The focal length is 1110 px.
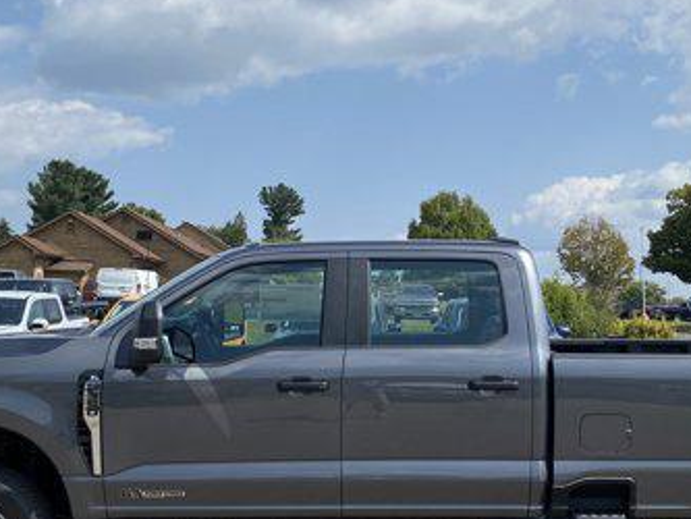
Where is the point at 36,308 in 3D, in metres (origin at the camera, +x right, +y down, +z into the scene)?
(-5.32, 0.84, 19.46)

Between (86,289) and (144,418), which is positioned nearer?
(144,418)

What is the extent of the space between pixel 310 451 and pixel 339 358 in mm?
497

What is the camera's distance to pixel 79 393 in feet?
19.1

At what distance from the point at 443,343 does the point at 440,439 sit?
0.50 metres

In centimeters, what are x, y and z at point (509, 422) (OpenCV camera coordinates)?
(84, 83, 570)

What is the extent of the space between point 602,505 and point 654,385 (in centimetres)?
68

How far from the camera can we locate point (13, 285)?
3343 cm

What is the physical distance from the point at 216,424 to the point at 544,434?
66.2 inches

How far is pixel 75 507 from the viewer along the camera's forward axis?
583 centimetres

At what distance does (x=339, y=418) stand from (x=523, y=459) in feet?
3.18

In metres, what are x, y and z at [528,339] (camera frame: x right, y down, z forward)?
(0.96, 0.42, 5.84)

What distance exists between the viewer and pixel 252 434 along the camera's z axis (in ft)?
18.9

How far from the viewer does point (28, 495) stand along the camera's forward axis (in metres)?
5.85

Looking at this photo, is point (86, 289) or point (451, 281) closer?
point (451, 281)

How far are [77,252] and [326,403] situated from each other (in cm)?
7083

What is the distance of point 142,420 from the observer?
5.78m

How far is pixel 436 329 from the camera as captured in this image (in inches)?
233

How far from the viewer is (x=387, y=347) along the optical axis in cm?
585

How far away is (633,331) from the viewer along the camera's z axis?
28.7m
